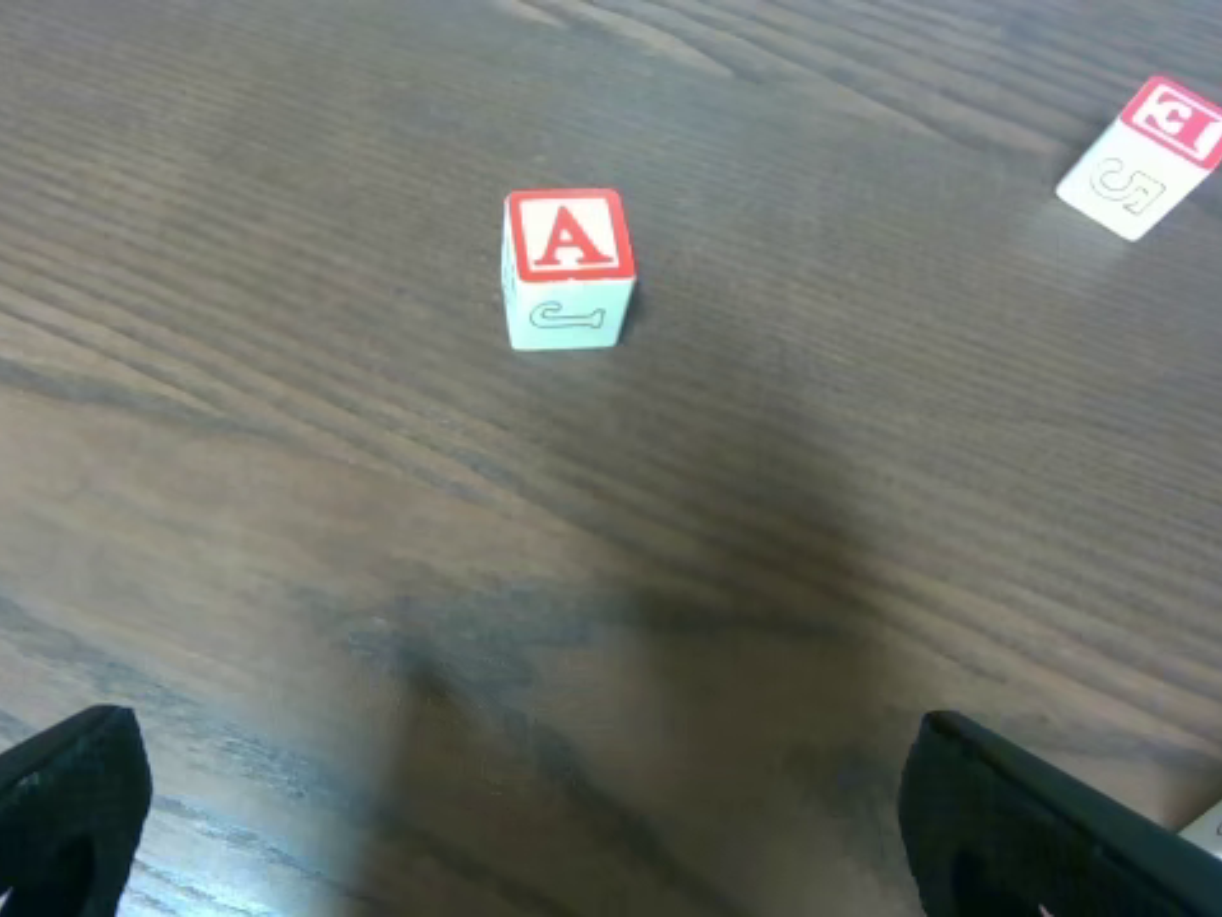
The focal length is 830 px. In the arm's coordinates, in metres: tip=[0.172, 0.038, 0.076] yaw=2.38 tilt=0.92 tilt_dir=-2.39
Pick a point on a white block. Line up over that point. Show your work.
White block: at (1164, 143)
Spot straight below the gripper: (484, 805)
Gap right in the picture ~ 0.192 m
Gap up in the picture ~ 0.178 m
Picture right, in the arm's axes = (cos(yaw), sin(yaw)) = (cos(2.38), sin(2.38)) = (-0.724, 0.690)
Picture up, in the arm's axes = (-sin(yaw), cos(yaw)) = (-0.690, -0.724)
Move = gap right * picture right + gap up * picture up = 0.192 * (-0.724, 0.690) + 0.178 * (-0.690, -0.724) = (-0.262, 0.004) m
Target = tip + move = (0.172, 0.038) + (-0.262, 0.004) = (-0.090, 0.042) m
Length of the move = sqrt((-0.262)**2 + 0.004**2) = 0.262 m
Lined up before moving (within 0.02 m)? 0.262 >= 0.02, so no
